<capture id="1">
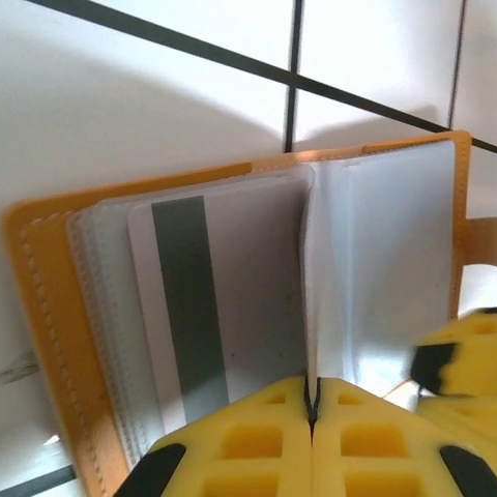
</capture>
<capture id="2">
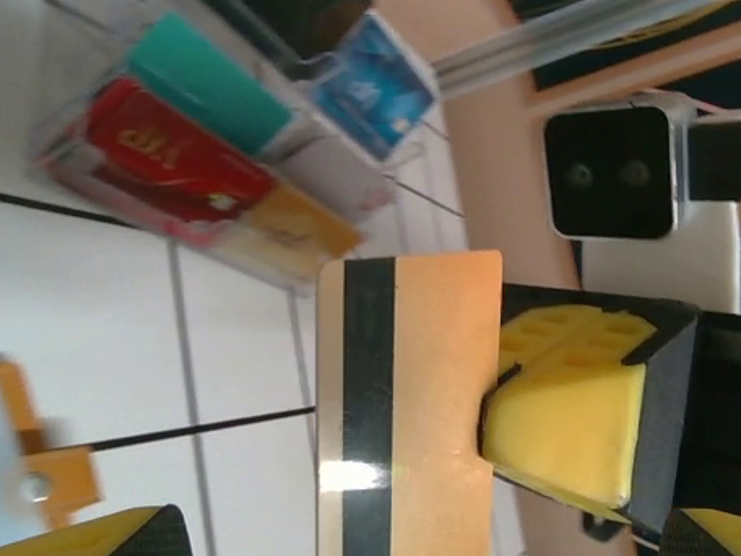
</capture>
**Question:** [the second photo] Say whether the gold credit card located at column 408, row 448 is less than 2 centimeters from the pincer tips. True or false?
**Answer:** False.

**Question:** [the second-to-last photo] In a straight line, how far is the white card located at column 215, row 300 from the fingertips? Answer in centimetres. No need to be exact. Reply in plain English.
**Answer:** The distance separating the white card located at column 215, row 300 from the fingertips is 3 centimeters.

